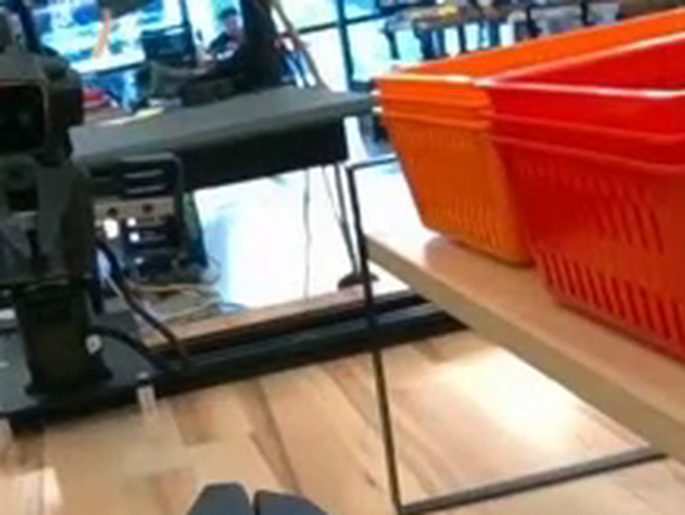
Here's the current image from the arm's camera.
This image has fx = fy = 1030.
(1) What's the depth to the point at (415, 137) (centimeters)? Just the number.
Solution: 41.8
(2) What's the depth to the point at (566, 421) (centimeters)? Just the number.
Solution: 62.5
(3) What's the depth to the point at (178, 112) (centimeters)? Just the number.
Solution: 139.5
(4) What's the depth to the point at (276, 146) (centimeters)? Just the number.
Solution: 116.1
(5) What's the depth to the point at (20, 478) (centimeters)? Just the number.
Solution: 62.8
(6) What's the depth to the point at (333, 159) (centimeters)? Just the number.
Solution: 119.8
